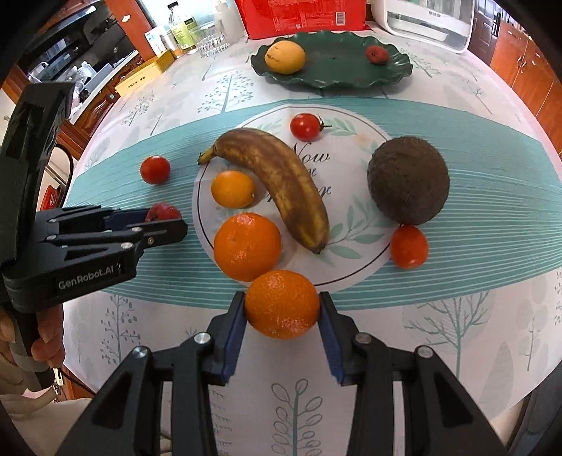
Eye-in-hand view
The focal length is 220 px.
Q: The spot at pixel (119, 327) farther than the spot at pixel (425, 332) by? No need to be exact.
A: Approx. 4 cm.
Q: Which one is closer up, the spot at pixel (439, 226) or the spot at pixel (216, 76)?
A: The spot at pixel (439, 226).
Q: How do the spot at pixel (260, 92) and the spot at pixel (438, 117) compare, which is closer to the camera?
A: The spot at pixel (438, 117).
Q: I'd like the distance from the camera to the spot at pixel (278, 132). No need to be exact.
A: Approx. 20 cm.
